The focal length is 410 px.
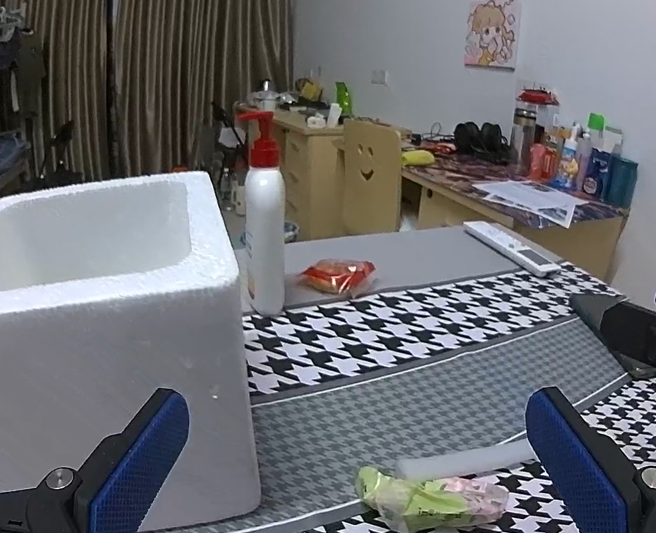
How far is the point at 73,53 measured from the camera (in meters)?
2.691

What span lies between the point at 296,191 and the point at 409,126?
0.674m

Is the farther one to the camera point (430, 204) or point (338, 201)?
point (338, 201)

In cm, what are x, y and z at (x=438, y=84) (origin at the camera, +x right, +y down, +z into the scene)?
(50.8, -85.5, 173.6)

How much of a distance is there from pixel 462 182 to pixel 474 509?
3.055 ft

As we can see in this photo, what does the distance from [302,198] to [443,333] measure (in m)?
1.706

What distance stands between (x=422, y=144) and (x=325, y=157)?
54.1 centimetres

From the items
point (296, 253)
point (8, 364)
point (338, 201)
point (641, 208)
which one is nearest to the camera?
point (8, 364)

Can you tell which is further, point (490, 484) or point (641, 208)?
point (641, 208)

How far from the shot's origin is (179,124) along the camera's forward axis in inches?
134.23

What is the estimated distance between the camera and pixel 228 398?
0.165m

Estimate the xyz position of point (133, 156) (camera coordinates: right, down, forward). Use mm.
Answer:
(-1775, -995, 3340)

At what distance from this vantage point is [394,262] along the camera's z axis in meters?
0.541

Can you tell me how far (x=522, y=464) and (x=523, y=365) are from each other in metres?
0.124

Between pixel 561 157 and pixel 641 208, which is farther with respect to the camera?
pixel 561 157

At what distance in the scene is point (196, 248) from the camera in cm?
16.8

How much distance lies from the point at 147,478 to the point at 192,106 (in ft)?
12.483

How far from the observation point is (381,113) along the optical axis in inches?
88.50

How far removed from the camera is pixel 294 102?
2799 millimetres

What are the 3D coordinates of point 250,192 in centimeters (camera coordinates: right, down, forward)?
(-7.0, -6.7, 36.3)

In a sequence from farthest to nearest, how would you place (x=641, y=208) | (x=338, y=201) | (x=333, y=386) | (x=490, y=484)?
(x=338, y=201), (x=641, y=208), (x=333, y=386), (x=490, y=484)

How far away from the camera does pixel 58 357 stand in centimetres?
12.8

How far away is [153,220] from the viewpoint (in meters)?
0.273
